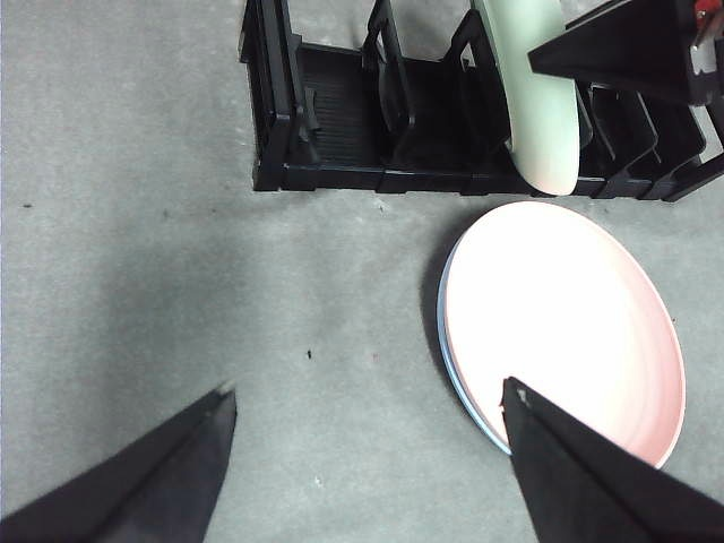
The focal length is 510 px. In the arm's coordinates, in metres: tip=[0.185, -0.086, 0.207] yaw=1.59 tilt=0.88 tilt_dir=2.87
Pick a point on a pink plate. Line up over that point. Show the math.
Pink plate: pixel (549, 306)
Going straight down, the gripper lands at: (258, 474)
Offset right in the image ~ 0.209 m
Offset up in the image ~ 0.127 m
Image right, in the arm's axes = (cos(yaw), sin(yaw)) = (cos(1.59), sin(1.59)) = (-0.019, 1.000)
Image up, in the arm's axes = (-sin(yaw), cos(yaw)) = (-1.000, -0.019)
Move = offset right * image right + offset up * image up = 0.209 * (-0.019, 1.000) + 0.127 * (-1.000, -0.019) = (-0.131, 0.207) m
Target = tip + move = (0.185, -0.086) + (-0.131, 0.207) = (0.054, 0.121) m
Distance to move = sqrt((-0.131)**2 + 0.207**2) = 0.245 m
Already lined up (within 0.02 m)? 0.245 >= 0.02, so no
